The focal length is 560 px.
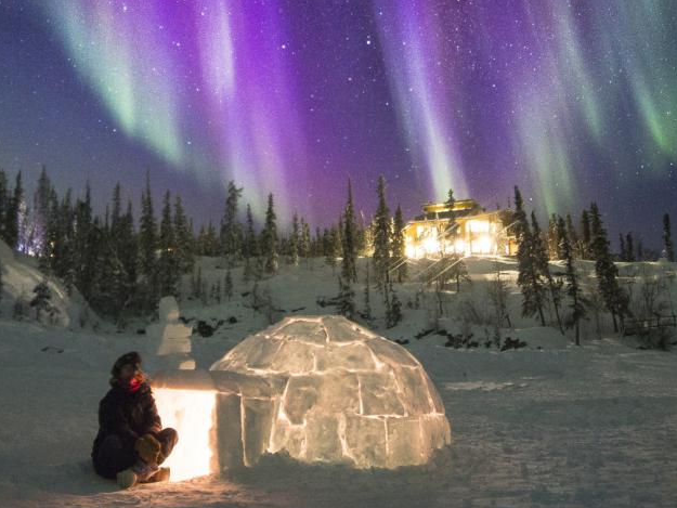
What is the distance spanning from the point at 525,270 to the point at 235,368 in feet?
163

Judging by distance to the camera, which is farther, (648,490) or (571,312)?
(571,312)

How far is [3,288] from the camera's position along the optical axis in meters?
45.2

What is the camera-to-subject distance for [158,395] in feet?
22.8

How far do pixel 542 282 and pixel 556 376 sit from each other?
33.2 m

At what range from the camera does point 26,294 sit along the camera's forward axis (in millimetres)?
46002

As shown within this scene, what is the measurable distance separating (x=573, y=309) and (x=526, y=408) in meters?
37.5

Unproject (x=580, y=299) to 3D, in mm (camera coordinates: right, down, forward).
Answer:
(20068, 3817, 48121)

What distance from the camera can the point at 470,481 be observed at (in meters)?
6.76

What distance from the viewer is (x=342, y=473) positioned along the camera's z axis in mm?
7007

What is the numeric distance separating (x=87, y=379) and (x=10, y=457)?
1098cm

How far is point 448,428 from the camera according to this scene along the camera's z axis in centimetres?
889

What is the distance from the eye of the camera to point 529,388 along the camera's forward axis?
18.5 metres

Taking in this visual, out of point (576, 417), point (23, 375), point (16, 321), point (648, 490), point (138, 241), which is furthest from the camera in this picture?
point (138, 241)

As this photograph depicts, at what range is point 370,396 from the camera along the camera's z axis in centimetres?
785

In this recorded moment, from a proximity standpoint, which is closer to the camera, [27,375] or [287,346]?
[287,346]

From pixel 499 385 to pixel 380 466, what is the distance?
43.5 feet

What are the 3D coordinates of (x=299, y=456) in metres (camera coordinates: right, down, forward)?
(-0.56, 2.78, 7.64)

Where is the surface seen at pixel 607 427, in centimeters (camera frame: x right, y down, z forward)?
(504, 328, 1090)

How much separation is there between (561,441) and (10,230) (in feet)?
250

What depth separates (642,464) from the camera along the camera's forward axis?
769 cm

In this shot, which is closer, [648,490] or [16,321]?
[648,490]

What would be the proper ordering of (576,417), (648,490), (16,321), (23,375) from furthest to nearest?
(16,321)
(23,375)
(576,417)
(648,490)
